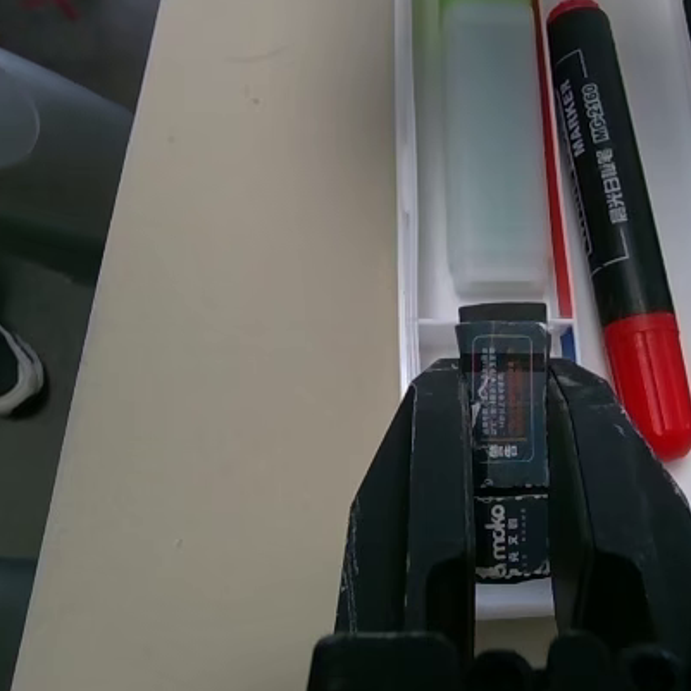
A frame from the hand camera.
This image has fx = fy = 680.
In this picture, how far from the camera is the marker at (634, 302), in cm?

15.7 centimeters.

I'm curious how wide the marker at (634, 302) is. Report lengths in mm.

17 millimeters.

